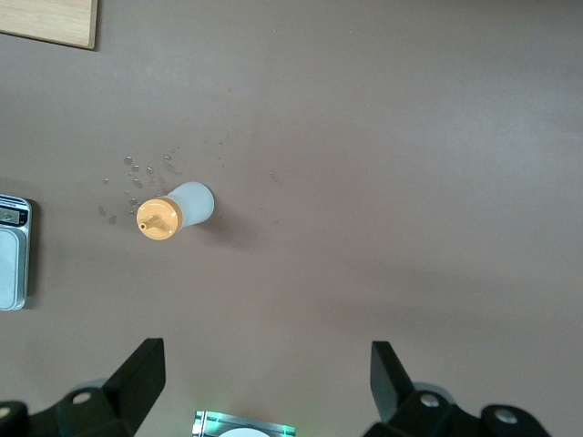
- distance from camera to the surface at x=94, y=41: 54.9 cm
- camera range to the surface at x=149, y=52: 55.7 cm
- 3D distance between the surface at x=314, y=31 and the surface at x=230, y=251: 38.4 cm
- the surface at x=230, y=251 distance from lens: 61.6 cm
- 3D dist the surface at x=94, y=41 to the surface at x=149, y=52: 8.6 cm
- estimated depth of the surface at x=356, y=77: 55.8 cm
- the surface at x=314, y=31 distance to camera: 54.6 cm
